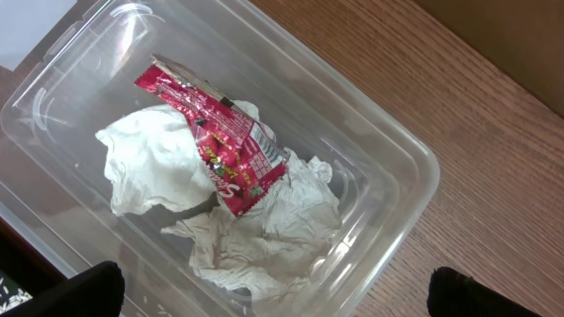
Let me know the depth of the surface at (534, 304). 27.6 centimetres.
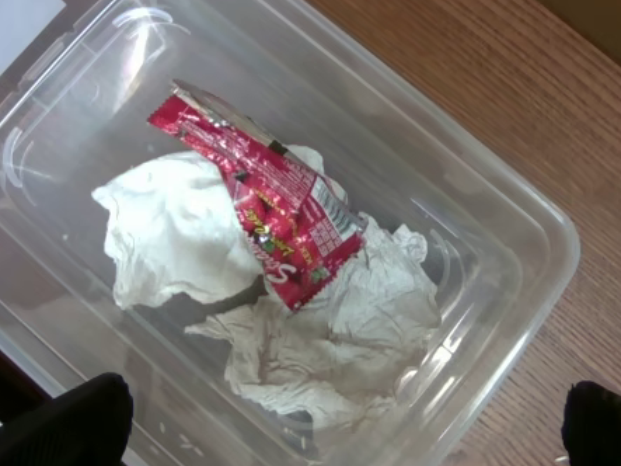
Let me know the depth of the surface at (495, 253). 27.1 centimetres.
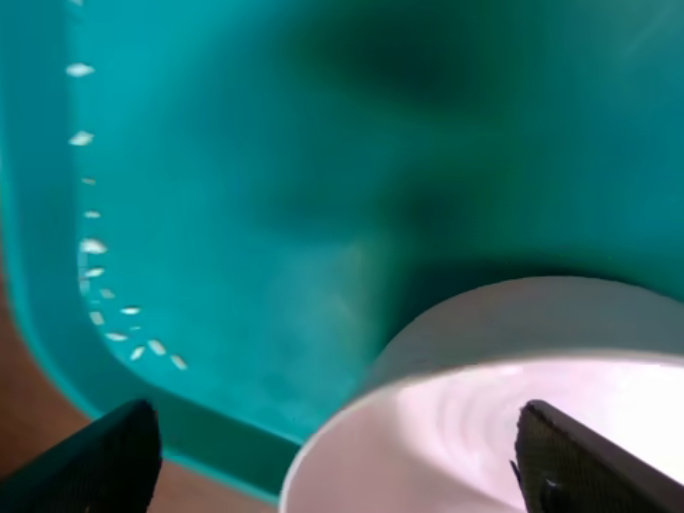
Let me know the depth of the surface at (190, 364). 15.9 centimetres.
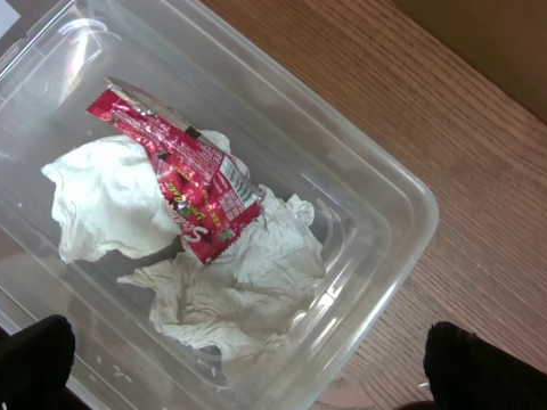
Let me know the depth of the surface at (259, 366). 27.0 centimetres.
